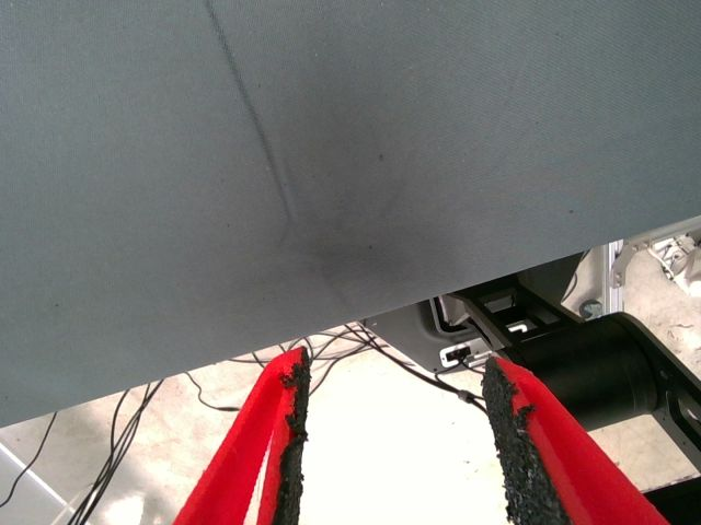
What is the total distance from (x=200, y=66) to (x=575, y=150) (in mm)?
172

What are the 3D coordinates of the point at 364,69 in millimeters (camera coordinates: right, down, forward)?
(3, -82, 175)

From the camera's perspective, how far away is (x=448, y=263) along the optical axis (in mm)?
225

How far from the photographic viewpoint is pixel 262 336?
23.1cm

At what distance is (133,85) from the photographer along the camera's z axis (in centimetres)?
16.6

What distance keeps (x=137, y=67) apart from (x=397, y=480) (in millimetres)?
1847

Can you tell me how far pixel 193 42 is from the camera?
0.162 meters

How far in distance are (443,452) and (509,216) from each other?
166.3 cm

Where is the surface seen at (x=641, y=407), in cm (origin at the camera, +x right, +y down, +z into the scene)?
(32.2, 16.0, 47.9)

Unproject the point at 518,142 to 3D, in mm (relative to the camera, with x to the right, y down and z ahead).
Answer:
(75, -58, 199)

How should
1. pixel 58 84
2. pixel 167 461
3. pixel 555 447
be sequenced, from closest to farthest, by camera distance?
pixel 555 447, pixel 58 84, pixel 167 461

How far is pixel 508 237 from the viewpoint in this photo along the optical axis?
0.222 metres

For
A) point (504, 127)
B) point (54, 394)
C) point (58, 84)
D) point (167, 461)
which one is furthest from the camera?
point (167, 461)

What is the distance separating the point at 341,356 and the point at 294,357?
1.309m

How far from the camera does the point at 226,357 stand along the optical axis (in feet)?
0.769

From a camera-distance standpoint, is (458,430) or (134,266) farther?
(458,430)

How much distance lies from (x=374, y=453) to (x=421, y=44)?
1.667 m

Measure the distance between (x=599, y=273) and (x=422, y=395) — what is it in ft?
2.298

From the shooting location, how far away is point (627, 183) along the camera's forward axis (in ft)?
0.709

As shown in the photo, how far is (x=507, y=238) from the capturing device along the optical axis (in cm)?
22.3

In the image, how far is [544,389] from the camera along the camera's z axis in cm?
8.2

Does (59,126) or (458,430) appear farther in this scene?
(458,430)

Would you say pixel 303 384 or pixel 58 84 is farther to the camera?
pixel 58 84
